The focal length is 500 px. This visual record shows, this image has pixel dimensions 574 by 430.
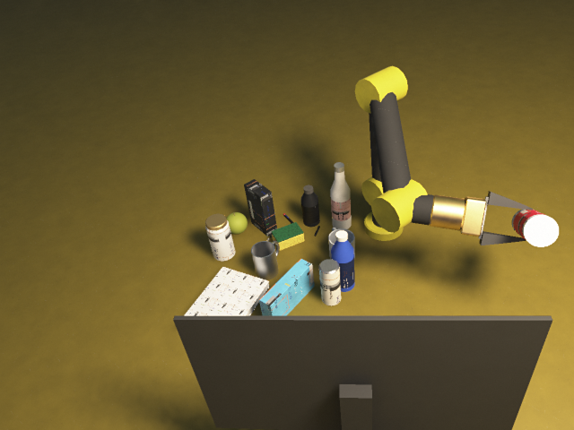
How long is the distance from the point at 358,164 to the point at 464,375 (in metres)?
1.128

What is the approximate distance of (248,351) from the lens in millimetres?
824

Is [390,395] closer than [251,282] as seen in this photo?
Yes

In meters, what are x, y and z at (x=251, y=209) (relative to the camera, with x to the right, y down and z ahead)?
(-0.114, -0.019, 1.594)

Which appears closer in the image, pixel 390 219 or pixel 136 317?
pixel 390 219

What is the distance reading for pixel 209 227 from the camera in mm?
1446

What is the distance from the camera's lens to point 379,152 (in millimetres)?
1199

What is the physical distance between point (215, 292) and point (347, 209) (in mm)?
472

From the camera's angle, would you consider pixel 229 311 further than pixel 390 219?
Yes

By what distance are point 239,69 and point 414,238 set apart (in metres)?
1.542

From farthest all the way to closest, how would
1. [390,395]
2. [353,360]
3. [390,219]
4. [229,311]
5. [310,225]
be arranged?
[310,225]
[229,311]
[390,219]
[390,395]
[353,360]

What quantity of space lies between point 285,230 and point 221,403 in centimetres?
69.0

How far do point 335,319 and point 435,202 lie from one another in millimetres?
482

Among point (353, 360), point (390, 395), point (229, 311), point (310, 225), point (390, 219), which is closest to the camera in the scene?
point (353, 360)

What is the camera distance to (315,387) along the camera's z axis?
878mm

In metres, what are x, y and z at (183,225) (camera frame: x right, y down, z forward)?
(-0.351, 0.035, 1.684)

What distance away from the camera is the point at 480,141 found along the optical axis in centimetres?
188.2

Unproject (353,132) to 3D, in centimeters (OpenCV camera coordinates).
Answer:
(27.2, -33.8, 202.8)

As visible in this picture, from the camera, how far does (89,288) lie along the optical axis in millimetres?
1502

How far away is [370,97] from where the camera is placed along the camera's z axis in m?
1.250

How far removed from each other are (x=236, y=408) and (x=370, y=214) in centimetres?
80.9

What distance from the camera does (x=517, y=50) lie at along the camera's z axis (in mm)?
2451

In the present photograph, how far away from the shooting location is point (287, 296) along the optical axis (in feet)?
4.294
